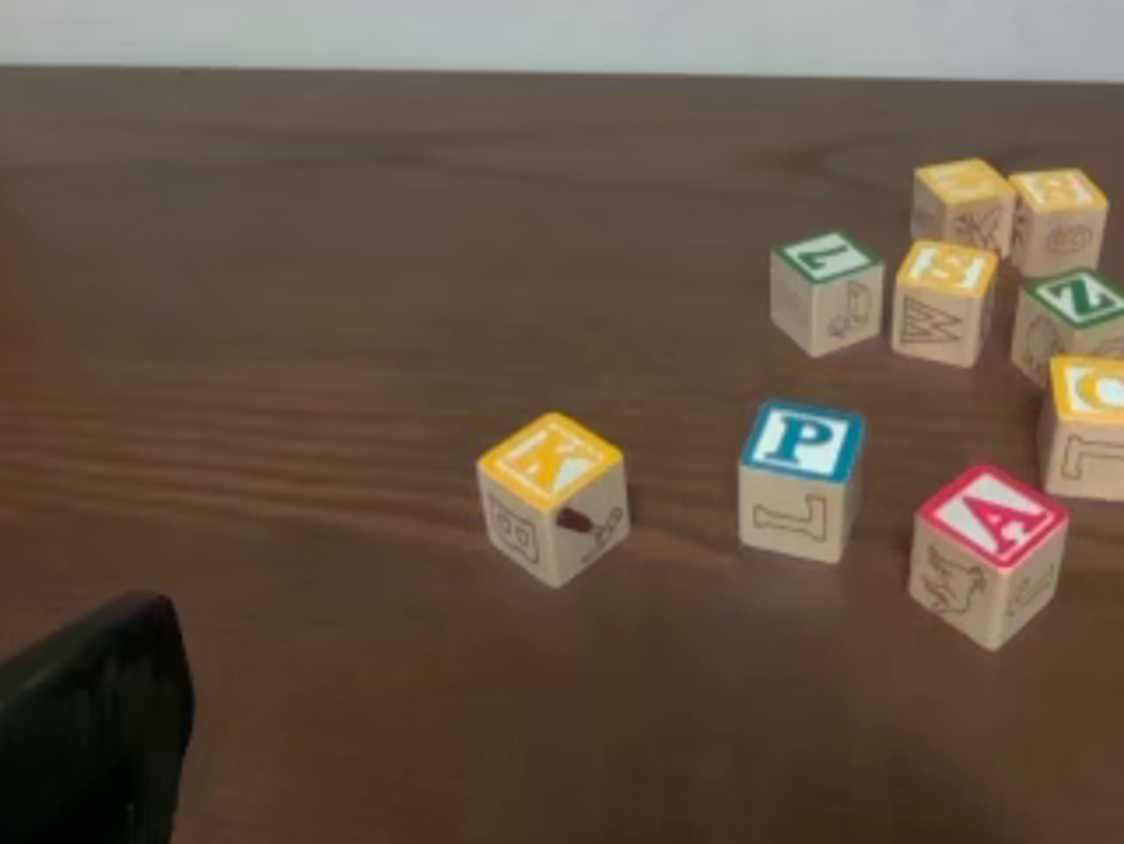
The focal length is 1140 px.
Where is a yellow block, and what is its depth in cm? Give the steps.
Pixel: (551, 460)
Edge pixels: (511, 488), (591, 431)
Apparent size = sqrt((591 - 511)^2 + (488 - 431)^2) = 98 px
Physical size ≈ 2.8 cm
Depth = focal length * physical size / apparent size = 1140 * 2.8 / 98 = 32.6 cm
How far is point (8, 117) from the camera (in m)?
0.610
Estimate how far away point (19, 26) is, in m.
0.665
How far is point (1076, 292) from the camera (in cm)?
37.9
